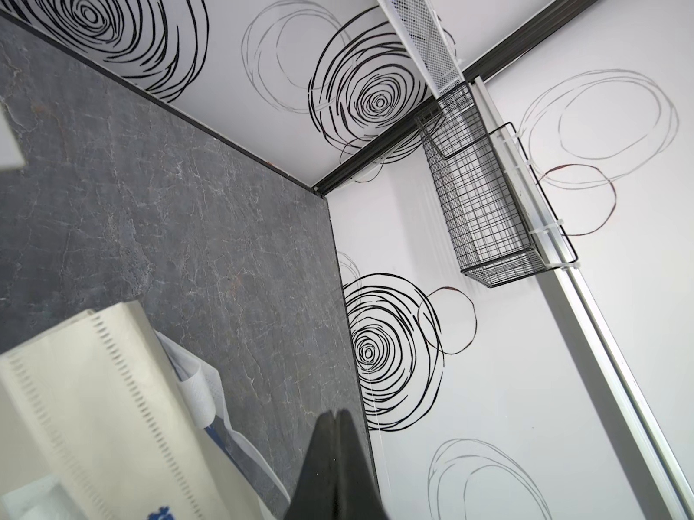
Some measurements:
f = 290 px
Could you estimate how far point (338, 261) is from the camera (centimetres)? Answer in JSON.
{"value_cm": 75.8}

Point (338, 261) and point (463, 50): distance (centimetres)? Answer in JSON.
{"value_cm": 49.4}

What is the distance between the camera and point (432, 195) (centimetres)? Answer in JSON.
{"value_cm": 66.4}

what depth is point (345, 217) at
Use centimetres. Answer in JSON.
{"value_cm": 78.0}

